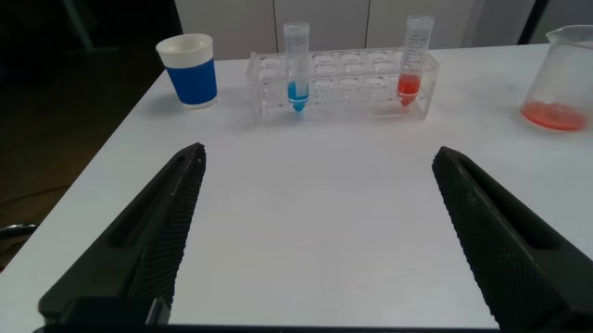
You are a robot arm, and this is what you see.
1. At what distance from the camera does the blue-and-white paper cup appear? Use cm. Answer in a sentence.
The blue-and-white paper cup appears at a camera distance of 42.7 cm.
2. To pick up the blue-and-white paper cup, how wide is it across? Use cm. Answer in a sentence.
The true width of the blue-and-white paper cup is 6.3 cm.
3. What is the longest measurement of the blue-and-white paper cup? Use cm. Answer in a sentence.
Along its longest axis, the blue-and-white paper cup measures 10.8 cm.
